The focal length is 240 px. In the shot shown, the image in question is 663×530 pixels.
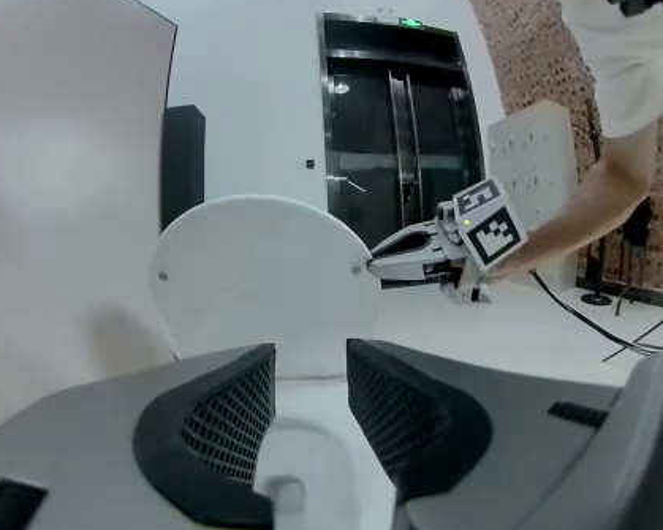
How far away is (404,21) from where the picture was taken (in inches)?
79.79

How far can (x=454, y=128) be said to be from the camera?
2462 millimetres

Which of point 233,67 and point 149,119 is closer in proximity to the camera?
point 149,119

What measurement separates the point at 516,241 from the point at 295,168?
2307mm

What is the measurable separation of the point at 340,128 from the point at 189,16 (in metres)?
2.568

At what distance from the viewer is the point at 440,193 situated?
2.578 meters

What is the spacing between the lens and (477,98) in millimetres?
2373

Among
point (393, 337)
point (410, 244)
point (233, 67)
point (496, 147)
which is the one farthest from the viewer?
point (496, 147)

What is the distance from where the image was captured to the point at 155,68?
684mm

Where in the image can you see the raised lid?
(263, 279)

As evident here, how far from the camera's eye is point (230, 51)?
1.913 metres

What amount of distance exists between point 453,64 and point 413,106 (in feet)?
3.091

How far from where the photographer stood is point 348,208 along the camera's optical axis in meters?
2.488

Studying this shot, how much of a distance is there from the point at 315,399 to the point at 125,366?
2.771ft

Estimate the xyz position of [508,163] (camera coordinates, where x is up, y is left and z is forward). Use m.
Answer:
(1.072, -2.045, 2.246)

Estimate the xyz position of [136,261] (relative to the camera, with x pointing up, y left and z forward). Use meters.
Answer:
(-0.012, 0.776, 0.789)

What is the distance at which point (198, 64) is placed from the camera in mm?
1886

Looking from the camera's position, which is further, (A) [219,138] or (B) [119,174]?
(A) [219,138]
